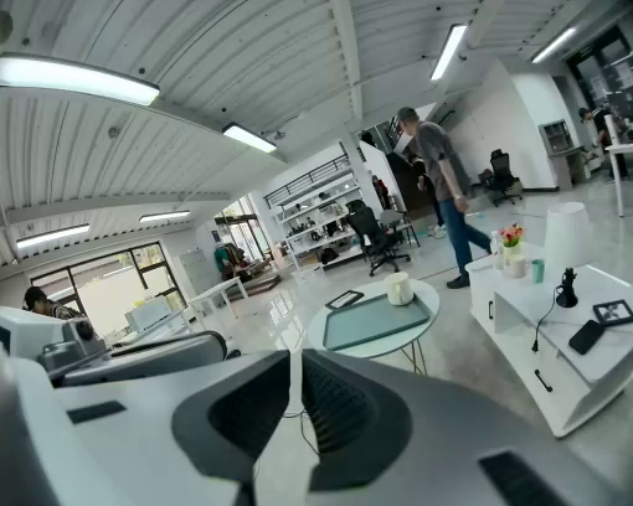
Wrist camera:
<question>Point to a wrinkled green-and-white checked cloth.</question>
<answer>The camera can't see the wrinkled green-and-white checked cloth from here.</answer>
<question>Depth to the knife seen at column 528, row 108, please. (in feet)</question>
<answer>I can't find the knife in this picture.</answer>
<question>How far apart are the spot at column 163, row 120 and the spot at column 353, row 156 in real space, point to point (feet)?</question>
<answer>11.2 feet</answer>
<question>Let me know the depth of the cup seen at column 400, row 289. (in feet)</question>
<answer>1.9 feet</answer>
